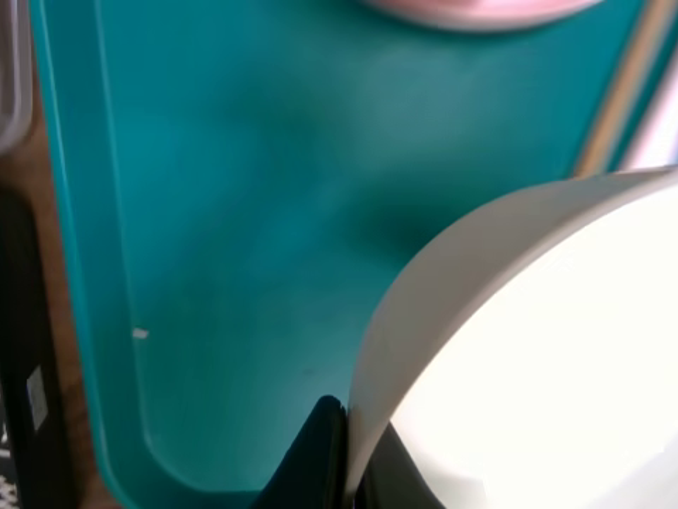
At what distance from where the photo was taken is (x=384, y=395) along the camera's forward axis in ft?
0.225

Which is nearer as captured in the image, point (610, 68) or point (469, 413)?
point (469, 413)

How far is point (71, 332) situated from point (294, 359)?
95mm

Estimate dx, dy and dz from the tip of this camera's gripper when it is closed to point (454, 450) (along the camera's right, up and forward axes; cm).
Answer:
(2.9, -1.7, 2.4)

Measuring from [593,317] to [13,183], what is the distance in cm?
20.6

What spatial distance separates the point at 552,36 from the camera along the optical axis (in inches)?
6.77

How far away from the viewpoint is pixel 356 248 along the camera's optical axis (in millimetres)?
188

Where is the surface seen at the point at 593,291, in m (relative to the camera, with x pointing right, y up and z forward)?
(0.061, -0.009, 0.109)

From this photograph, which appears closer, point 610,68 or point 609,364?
point 609,364

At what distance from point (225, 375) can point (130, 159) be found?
0.096 meters

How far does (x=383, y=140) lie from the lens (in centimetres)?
17.9

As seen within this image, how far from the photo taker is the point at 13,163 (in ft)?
0.583

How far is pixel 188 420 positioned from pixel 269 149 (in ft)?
0.404

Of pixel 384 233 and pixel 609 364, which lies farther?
pixel 384 233

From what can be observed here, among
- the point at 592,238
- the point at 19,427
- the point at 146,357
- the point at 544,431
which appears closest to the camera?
the point at 592,238

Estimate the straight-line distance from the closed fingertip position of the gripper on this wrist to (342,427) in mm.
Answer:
14

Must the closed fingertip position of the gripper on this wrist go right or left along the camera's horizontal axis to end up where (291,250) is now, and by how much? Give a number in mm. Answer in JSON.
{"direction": "left", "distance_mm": 20}

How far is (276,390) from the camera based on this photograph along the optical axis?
0.662ft

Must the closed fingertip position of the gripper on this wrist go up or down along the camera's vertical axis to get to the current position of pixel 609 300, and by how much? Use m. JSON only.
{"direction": "up", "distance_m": 0.023}

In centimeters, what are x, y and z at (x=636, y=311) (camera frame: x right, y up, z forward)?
(7.4, -1.4, 11.1)

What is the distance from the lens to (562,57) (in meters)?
0.174

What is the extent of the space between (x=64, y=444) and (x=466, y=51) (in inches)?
9.24

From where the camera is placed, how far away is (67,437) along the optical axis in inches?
8.09

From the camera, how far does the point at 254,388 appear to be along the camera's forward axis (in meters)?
0.201

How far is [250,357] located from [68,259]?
80 millimetres

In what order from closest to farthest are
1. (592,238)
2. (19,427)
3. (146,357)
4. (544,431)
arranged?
(592,238) → (544,431) → (19,427) → (146,357)

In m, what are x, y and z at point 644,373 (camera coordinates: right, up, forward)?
(0.081, -0.031, 0.118)
